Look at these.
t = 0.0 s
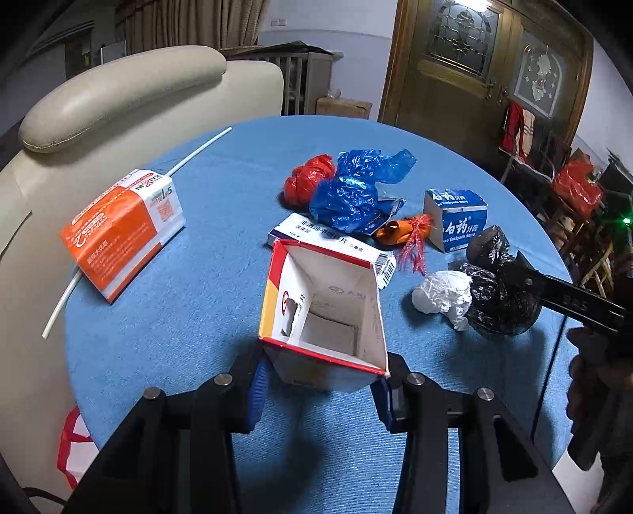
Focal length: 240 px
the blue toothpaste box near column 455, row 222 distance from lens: 24 cm
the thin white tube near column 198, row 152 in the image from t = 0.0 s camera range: 39 cm
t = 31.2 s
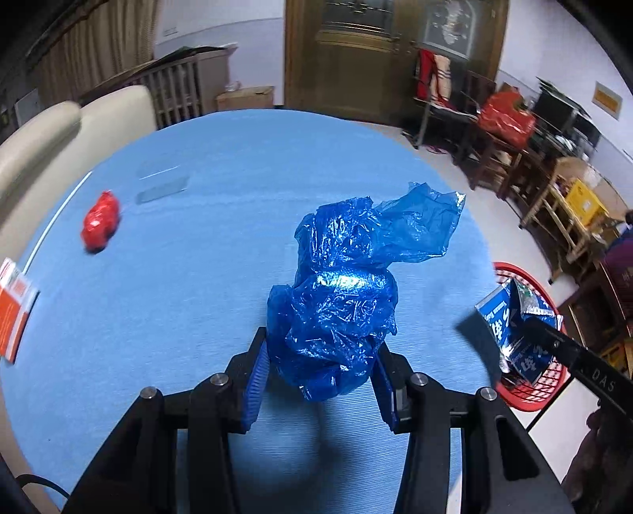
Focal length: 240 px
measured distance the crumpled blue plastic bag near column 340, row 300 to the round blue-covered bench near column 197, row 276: 17 cm
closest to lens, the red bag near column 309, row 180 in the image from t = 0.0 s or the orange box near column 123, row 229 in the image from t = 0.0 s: the orange box
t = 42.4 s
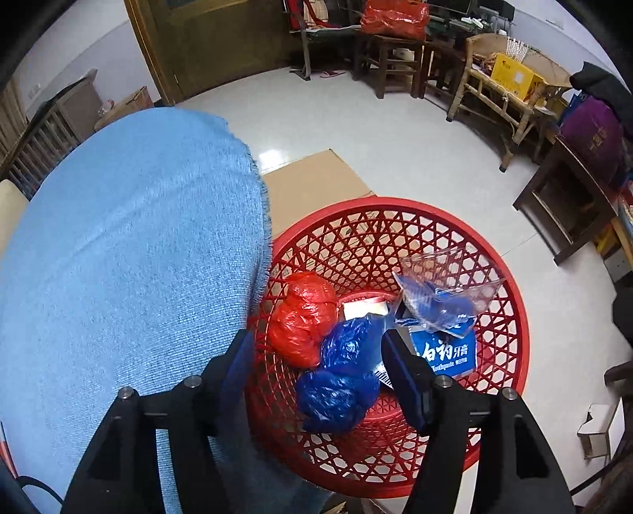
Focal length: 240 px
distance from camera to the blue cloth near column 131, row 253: 16 cm
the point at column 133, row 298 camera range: 14 cm
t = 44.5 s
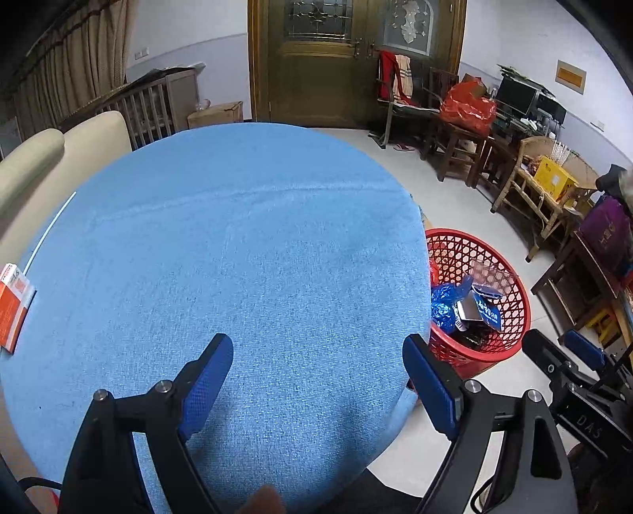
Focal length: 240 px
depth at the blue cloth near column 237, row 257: 27 cm
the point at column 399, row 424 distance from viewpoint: 17 cm
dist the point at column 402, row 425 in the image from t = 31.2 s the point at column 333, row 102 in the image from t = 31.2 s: 264 cm
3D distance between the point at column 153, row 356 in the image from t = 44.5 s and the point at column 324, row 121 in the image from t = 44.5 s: 269 cm
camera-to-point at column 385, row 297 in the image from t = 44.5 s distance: 24 cm
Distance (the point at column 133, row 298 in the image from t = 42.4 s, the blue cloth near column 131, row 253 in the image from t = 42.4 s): 4 cm
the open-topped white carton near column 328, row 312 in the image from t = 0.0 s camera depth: 13 cm
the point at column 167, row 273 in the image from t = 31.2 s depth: 22 cm
